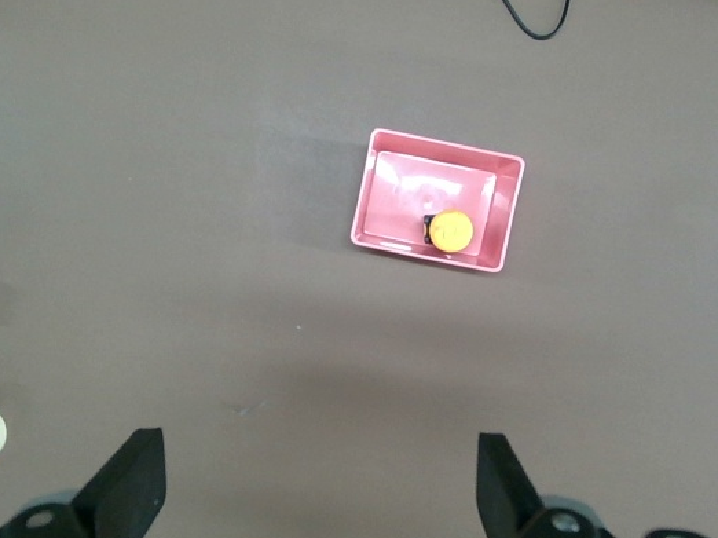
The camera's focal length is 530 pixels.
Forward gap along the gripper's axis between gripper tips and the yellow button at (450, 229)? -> ~0.324 meters
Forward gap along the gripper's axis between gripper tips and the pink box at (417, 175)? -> ~0.407 meters
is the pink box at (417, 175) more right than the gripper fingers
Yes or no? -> yes
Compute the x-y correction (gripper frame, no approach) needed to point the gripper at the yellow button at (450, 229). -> right by 0.094 meters; up by 0.044 meters
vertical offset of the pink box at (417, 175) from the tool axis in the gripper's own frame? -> up by 0.094 meters
